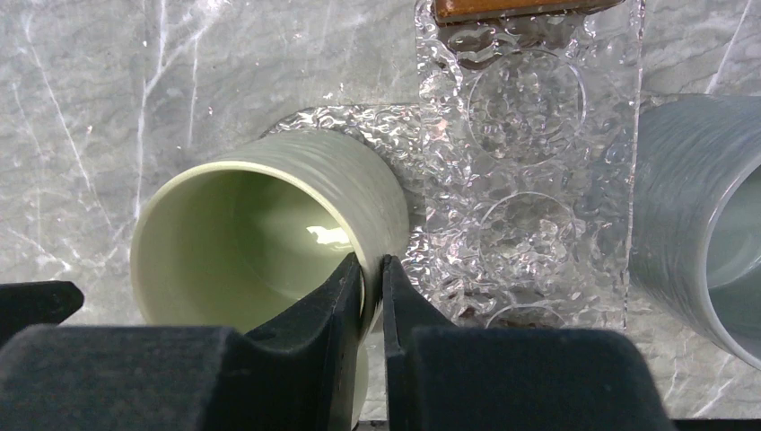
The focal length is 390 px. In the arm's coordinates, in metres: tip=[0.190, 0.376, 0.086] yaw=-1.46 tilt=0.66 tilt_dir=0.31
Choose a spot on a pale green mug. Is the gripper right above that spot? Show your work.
Pale green mug: at (261, 233)
Spot straight below the gripper: (386, 237)
Error right in the image ≈ -0.064 m
Error up in the image ≈ -0.002 m
Image right, in the arm's axes = (cos(yaw), sin(yaw)) = (cos(-1.46), sin(-1.46)) = (0.111, -0.994)
Image up, in the arm's axes = (-sin(yaw), cos(yaw)) = (0.994, 0.111)
Move = error right × image right + error up × image up = -0.064 × (0.111, -0.994) + (-0.002) × (0.994, 0.111) = (-0.009, 0.063) m
Goal = tip + move = (0.190, 0.376) + (-0.009, 0.063) = (0.181, 0.439) m
Distance to move = √((-0.009)² + 0.063²) = 0.064 m
Lined up (within 0.02 m)? 0.064 ≥ 0.02, so no
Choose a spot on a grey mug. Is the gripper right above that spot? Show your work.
Grey mug: at (701, 225)
Spot straight below the gripper: (386, 237)
Error right in the image ≈ 0.107 m
Error up in the image ≈ 0.020 m
Image right, in the arm's axes = (cos(yaw), sin(yaw)) = (cos(-1.46), sin(-1.46)) = (0.111, -0.994)
Image up, in the arm's axes = (-sin(yaw), cos(yaw)) = (0.994, 0.111)
Move = error right × image right + error up × image up = 0.107 × (0.111, -0.994) + 0.020 × (0.994, 0.111) = (0.032, -0.104) m
Goal = tip + move = (0.190, 0.376) + (0.032, -0.104) = (0.222, 0.272) m
Distance to move = √(0.032² + (-0.104)²) = 0.109 m
Lined up (within 0.02 m)? 0.109 ≥ 0.02, so no
